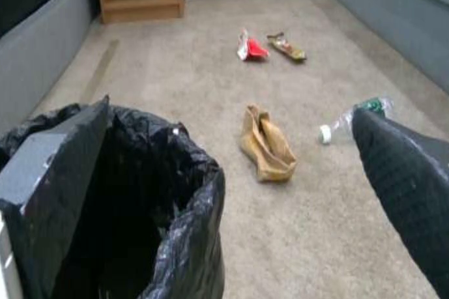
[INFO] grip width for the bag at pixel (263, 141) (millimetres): 91
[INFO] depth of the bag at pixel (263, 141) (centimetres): 72.8
